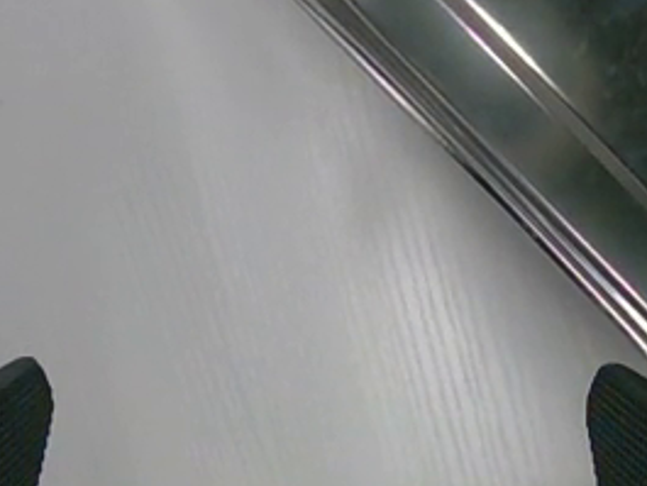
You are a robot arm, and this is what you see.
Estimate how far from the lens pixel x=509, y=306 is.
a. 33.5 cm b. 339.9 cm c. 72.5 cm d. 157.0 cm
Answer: a
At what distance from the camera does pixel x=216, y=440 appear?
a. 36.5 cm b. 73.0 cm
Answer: a
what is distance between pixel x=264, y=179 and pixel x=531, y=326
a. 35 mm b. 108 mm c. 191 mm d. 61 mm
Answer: b
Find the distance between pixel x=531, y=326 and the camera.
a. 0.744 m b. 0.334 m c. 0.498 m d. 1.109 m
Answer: b
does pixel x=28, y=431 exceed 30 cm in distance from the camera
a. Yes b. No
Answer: b
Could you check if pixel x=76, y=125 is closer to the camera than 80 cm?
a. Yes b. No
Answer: a
